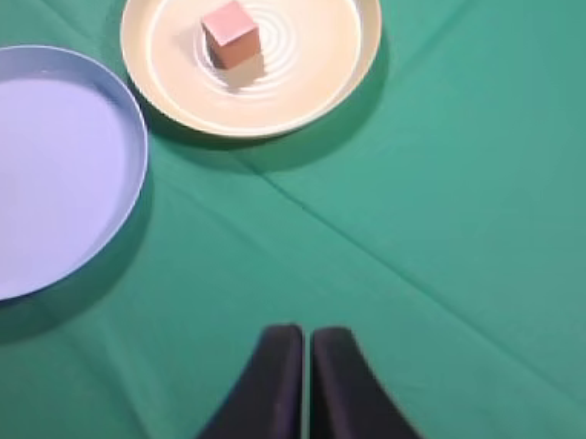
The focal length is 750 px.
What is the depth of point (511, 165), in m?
0.503
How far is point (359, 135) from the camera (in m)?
0.520
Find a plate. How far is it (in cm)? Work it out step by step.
Position in the image: (333, 13)
Edges: (121, 30), (381, 30)
Size in pixels = 381 - 121 = 260 px
Real size ~ 18.8 cm
Distance from the camera = focal length * real size / size in pixels = 750 * 18.8 / 260 = 54.2 cm
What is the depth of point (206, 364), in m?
0.453
